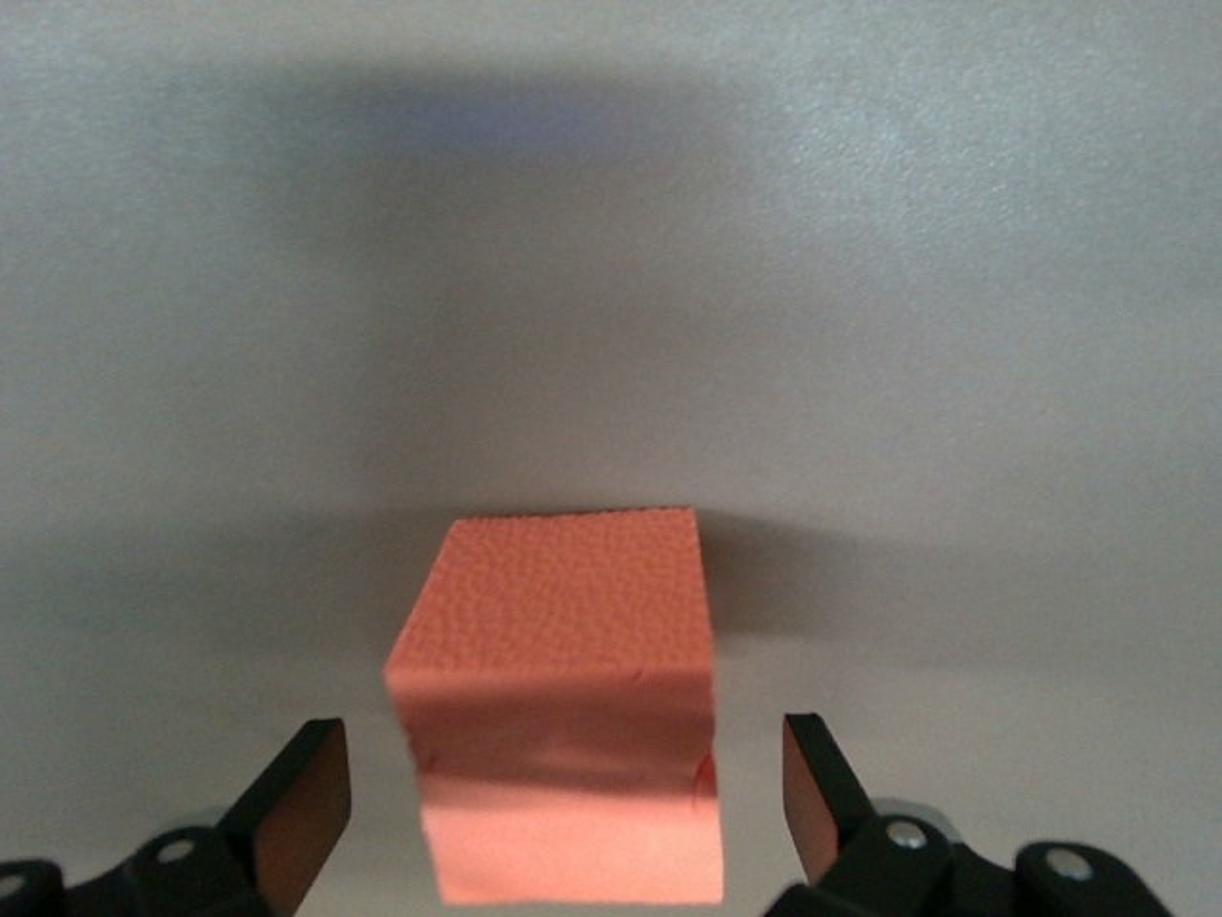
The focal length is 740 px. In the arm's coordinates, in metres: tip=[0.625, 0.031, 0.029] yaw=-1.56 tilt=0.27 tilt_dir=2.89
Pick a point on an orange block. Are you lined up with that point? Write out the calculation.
Orange block: at (548, 669)
Going straight down, the gripper lands at: (567, 730)
Gap right in the picture ~ 0.000 m
Gap up in the picture ~ 0.033 m
Picture right, in the arm's axes = (cos(yaw), sin(yaw)) = (cos(-1.56), sin(-1.56)) = (0.011, -1.000)
Picture up, in the arm's axes = (-sin(yaw), cos(yaw)) = (1.000, 0.011)
Move = gap right * picture right + gap up * picture up = 0.000 * (0.011, -1.000) + 0.033 * (1.000, 0.011) = (0.033, 0.000) m
New position = tip + move = (0.625, 0.031) + (0.033, 0.000) = (0.658, 0.031) m
Distance to move = sqrt(0.033**2 + 0.000**2) = 0.033 m
Lined up (within 0.02 m)? 0.033 >= 0.02, so no
